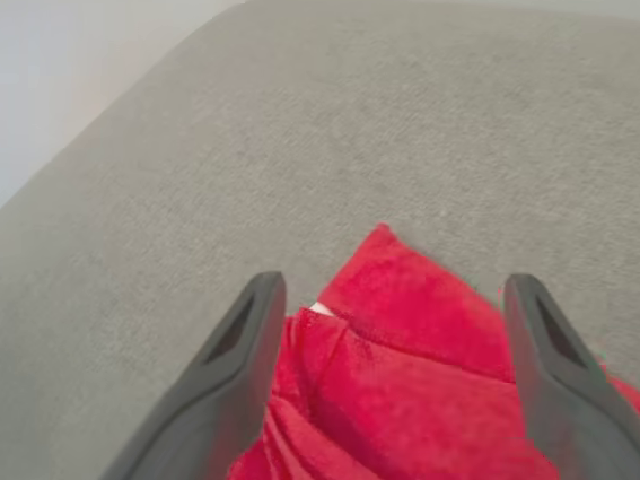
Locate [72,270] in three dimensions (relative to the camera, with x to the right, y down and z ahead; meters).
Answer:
(-0.170, 0.020, 0.417)

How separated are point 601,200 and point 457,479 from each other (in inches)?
5.92

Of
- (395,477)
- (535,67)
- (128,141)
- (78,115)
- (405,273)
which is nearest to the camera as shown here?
(395,477)

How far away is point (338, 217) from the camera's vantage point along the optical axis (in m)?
0.325

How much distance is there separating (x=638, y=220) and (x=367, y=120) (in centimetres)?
18.4

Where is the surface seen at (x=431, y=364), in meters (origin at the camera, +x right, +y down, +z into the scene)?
(0.045, 0.049, 0.221)

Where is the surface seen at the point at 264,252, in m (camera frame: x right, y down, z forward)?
(-0.031, 0.007, 0.335)

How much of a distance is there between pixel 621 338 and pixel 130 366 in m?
0.260

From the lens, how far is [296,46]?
0.479 metres

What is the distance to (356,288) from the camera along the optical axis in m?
0.255

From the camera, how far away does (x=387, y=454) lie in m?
0.196

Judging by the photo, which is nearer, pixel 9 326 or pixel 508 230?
pixel 508 230

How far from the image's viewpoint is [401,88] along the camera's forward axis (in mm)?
376

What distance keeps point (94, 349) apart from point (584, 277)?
0.284m

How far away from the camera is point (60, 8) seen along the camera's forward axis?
907 mm

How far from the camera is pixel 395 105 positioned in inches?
14.43

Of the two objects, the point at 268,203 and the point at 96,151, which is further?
the point at 96,151

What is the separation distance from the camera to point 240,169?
0.393 metres

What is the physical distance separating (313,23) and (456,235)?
0.999 ft

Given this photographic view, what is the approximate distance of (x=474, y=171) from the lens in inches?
11.87

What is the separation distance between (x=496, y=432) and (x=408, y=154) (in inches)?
7.09

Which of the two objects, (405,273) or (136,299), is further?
(136,299)

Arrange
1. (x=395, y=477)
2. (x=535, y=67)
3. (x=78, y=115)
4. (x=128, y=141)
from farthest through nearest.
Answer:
(x=78, y=115)
(x=128, y=141)
(x=535, y=67)
(x=395, y=477)
